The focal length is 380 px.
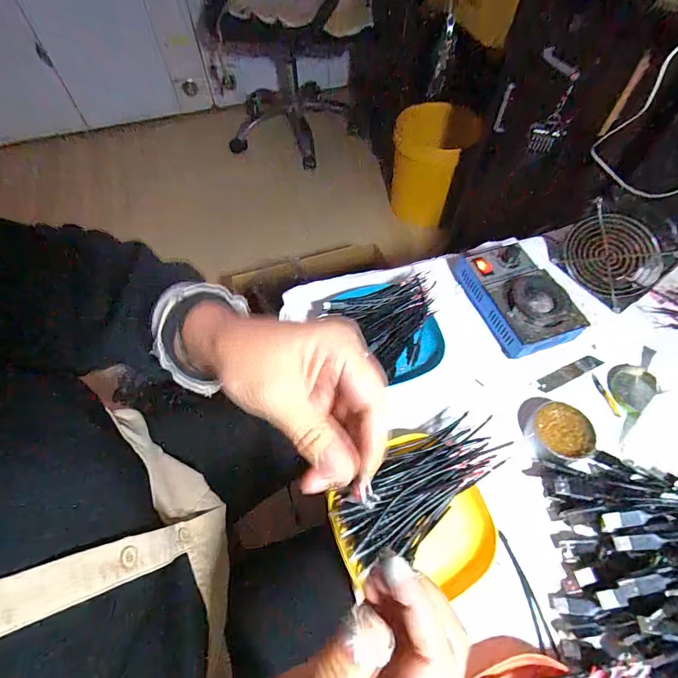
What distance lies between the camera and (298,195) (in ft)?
5.075

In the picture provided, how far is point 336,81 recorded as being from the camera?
1.317 metres

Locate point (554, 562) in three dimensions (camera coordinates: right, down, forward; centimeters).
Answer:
(20.3, 21.0, 35.5)

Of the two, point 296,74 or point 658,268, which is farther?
point 296,74

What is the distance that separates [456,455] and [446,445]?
0.044 feet

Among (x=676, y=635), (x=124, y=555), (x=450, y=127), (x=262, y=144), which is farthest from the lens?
(x=262, y=144)

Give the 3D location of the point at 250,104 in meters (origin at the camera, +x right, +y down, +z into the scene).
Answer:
(-0.342, -0.904, 1.454)

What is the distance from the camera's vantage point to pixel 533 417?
1.389ft

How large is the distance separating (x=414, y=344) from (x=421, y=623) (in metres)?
0.327

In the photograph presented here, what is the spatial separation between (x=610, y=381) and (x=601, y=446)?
0.090 meters

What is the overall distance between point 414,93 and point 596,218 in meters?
0.868

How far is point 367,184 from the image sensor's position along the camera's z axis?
4.664ft

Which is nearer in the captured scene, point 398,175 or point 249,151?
point 398,175

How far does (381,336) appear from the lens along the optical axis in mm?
461

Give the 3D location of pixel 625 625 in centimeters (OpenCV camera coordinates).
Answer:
(23.1, 23.1, 30.4)

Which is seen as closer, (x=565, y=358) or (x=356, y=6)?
(x=565, y=358)

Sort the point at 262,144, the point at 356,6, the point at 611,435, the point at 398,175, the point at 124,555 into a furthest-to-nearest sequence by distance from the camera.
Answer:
the point at 262,144
the point at 398,175
the point at 356,6
the point at 611,435
the point at 124,555

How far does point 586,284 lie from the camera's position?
1.698 ft

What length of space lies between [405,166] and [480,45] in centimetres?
42.5

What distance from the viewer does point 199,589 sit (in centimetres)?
29.8

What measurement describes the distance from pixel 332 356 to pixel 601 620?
1.112 feet

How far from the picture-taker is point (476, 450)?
14.28 inches

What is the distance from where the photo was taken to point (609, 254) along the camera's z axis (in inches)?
18.96
